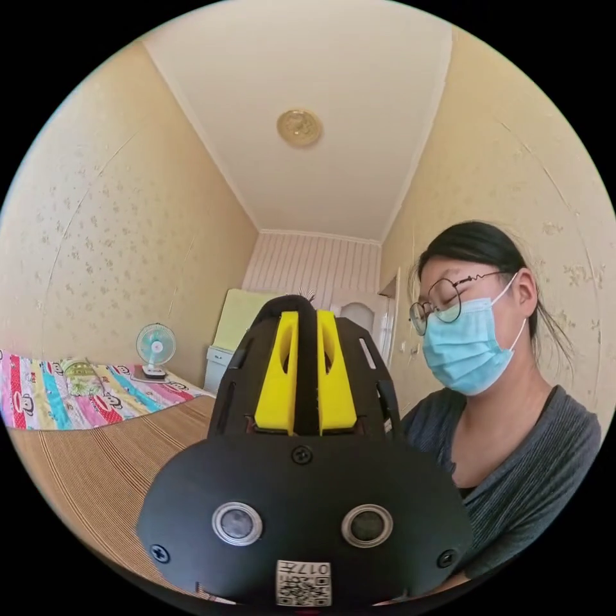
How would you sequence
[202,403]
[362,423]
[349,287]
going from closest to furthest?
[362,423], [202,403], [349,287]

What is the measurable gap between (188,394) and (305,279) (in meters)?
2.235

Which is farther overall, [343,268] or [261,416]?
[343,268]

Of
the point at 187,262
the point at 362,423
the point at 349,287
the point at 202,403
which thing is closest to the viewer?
the point at 362,423

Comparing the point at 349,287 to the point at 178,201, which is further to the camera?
the point at 349,287

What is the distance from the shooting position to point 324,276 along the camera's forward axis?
282.8cm

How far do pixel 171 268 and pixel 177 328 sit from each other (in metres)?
0.686

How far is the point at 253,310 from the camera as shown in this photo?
241.5 centimetres

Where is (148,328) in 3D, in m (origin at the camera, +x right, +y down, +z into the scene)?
(-1.331, 0.119, 1.136)

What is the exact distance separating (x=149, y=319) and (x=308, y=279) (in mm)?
2220

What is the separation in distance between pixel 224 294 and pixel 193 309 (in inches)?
24.28

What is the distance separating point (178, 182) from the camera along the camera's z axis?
1.216 metres

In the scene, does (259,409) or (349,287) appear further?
(349,287)

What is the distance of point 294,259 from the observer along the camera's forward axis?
289.6cm

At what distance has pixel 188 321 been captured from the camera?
1922 millimetres

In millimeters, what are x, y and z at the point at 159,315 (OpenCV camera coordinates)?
(-1535, 10, 1470)

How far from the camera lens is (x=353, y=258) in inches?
111.76

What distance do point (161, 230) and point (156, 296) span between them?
63.5cm

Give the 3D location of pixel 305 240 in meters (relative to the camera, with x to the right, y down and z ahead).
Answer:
(-0.073, -1.258, 2.938)

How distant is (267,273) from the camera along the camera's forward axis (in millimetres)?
2889

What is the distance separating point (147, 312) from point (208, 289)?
3.092 feet

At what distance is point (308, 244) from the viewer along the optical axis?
2922 mm

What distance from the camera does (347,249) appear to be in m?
2.869
